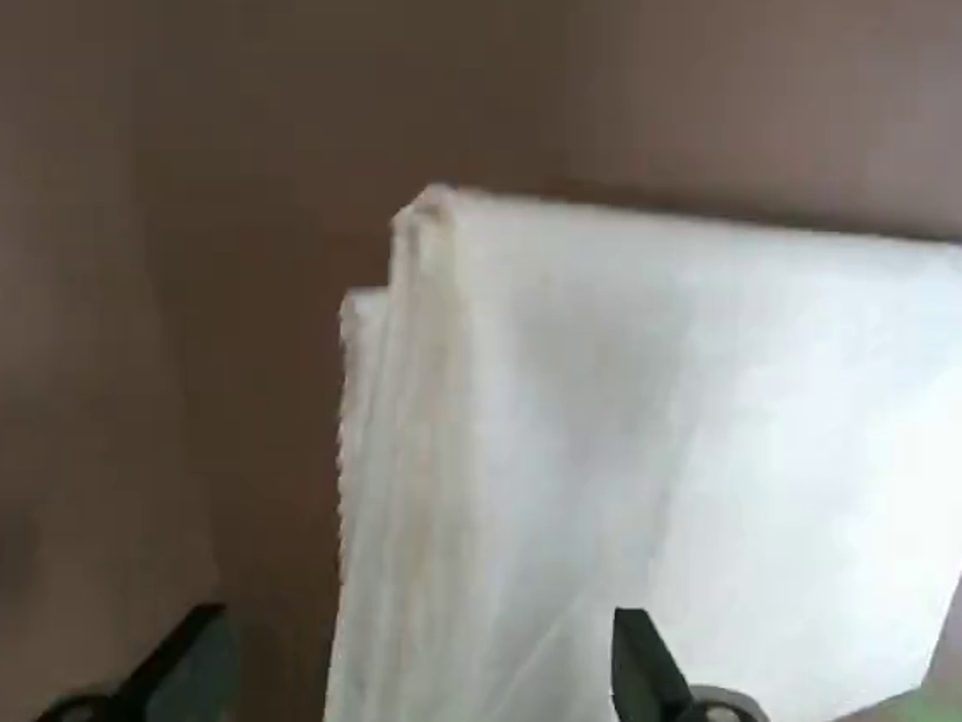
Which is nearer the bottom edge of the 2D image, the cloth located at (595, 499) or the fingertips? the fingertips
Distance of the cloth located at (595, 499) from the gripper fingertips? around 8.0cm
